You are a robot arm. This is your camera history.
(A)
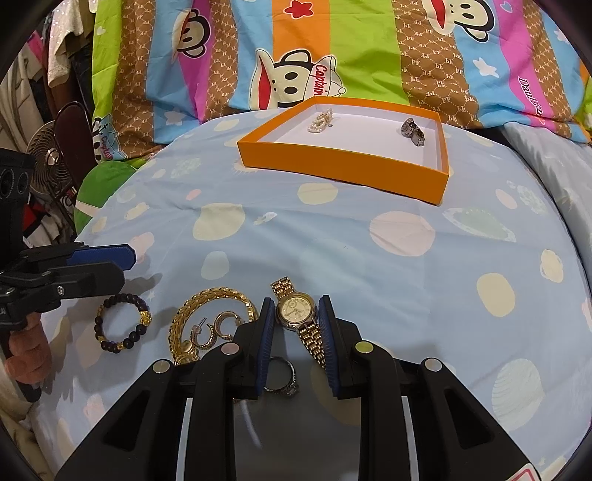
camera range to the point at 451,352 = 9.4 cm
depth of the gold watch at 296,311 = 12.1 cm
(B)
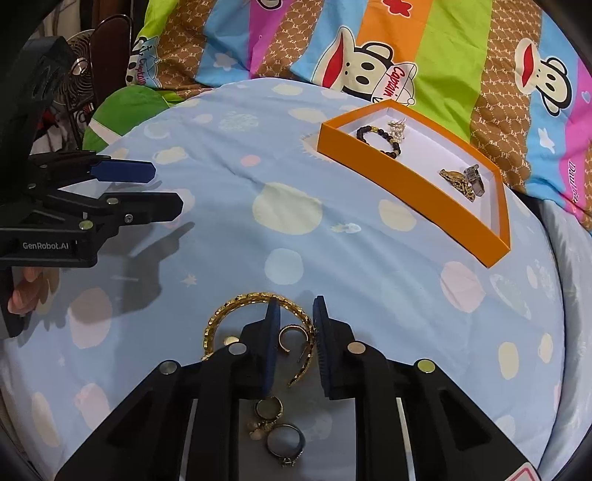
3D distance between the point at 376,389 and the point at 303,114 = 30.3 cm
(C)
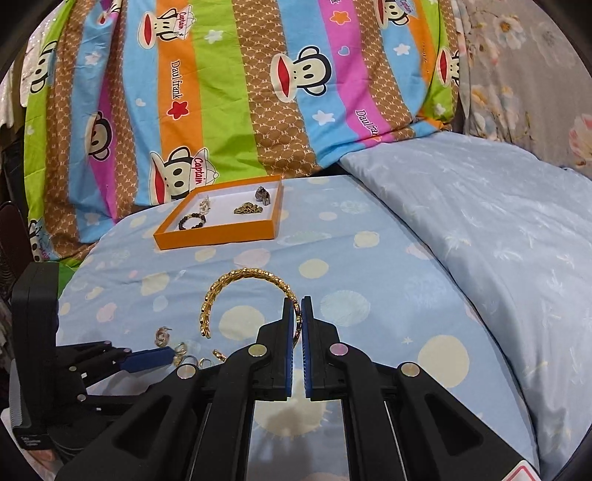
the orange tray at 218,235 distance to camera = 32.7 cm
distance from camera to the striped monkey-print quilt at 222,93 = 54.1 cm
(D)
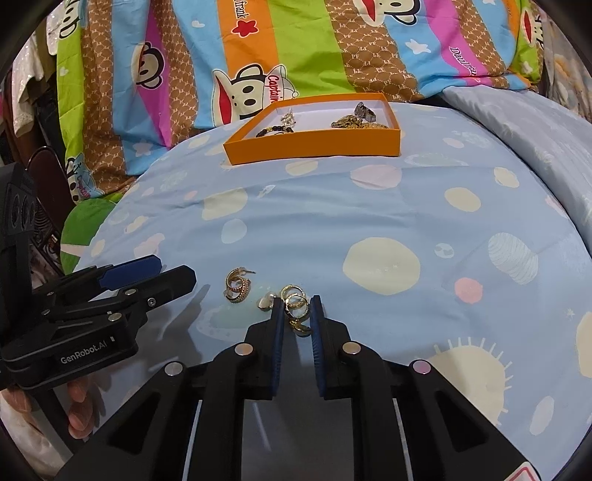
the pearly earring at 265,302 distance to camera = 13.7 cm
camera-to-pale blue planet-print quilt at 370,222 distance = 16.0 cm
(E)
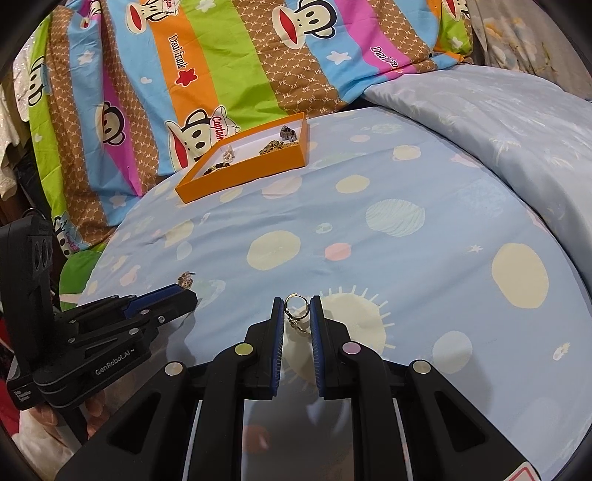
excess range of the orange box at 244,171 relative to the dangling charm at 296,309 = 16.3 cm
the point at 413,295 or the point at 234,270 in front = the point at 413,295
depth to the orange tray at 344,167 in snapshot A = 18.6 cm
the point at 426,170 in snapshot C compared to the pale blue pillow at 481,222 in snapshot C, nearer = the pale blue pillow at 481,222 in snapshot C
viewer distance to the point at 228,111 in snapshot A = 47.9 cm
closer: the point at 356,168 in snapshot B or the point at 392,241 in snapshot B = the point at 392,241 in snapshot B
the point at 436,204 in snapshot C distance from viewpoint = 29.7 cm
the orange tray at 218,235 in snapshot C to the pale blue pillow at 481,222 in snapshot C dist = 38.8 cm
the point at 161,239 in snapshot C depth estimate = 33.2 cm
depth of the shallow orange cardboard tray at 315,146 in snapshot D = 23.2 cm
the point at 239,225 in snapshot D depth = 19.1 cm
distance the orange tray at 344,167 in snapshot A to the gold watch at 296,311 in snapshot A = 13.0 cm
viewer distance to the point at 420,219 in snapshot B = 17.6 cm
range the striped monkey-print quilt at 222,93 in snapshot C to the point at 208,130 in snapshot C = 13.2 cm
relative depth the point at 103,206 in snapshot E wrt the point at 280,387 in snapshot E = 42.5 cm
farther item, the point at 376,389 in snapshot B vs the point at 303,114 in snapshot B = the point at 303,114 in snapshot B
